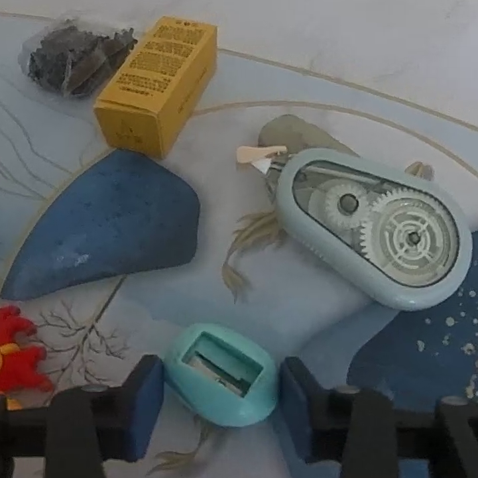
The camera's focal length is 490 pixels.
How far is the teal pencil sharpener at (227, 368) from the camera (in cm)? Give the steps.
True span: about 2.6 cm
Edges: (202, 417), (244, 336)
Span in pixels = sqrt((244 - 202)^2 + (417 - 336)^2) = 91 px
Depth = focal length * true span / span in pixels = 490 * 2.6 / 91 = 14.0 cm
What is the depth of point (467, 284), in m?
0.19
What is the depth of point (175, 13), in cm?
29.1
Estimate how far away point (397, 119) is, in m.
0.24
